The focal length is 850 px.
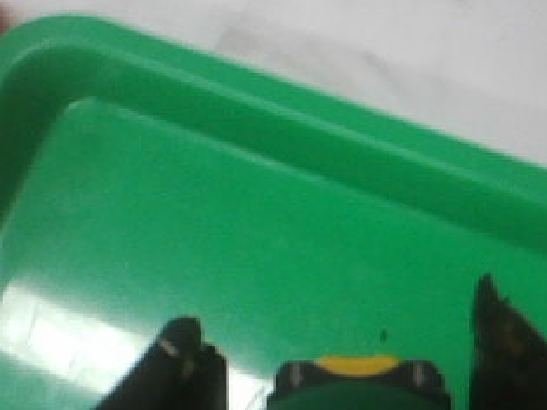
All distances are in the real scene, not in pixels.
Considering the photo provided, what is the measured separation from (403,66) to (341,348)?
0.358 feet

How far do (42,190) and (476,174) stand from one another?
15.8 cm

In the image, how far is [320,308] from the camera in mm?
304

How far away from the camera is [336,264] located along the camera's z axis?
30.7cm

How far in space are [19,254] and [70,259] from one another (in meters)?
0.018

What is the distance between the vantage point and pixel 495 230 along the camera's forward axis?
0.982 ft

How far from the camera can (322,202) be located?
313 millimetres

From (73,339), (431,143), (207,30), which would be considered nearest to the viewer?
(431,143)

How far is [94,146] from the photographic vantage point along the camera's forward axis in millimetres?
325

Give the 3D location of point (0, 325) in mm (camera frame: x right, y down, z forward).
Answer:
(-95, 42, 312)

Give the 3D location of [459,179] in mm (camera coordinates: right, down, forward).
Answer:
(62, -8, 284)

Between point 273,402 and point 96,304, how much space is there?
222 mm

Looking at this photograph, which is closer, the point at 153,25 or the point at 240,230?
the point at 240,230

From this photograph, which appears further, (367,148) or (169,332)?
(367,148)

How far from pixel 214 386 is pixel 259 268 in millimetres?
198

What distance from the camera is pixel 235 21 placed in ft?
1.102

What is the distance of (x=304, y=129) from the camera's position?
29.4 cm

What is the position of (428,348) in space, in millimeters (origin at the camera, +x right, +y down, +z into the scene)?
(54, 49, 297)

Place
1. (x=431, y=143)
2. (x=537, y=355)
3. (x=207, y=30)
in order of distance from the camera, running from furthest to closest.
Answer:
(x=207, y=30) → (x=431, y=143) → (x=537, y=355)

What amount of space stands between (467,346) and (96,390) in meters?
0.128

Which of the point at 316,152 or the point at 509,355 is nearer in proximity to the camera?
the point at 509,355

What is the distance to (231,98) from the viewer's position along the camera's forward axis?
0.972 feet

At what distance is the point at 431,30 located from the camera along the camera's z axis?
32.9 centimetres
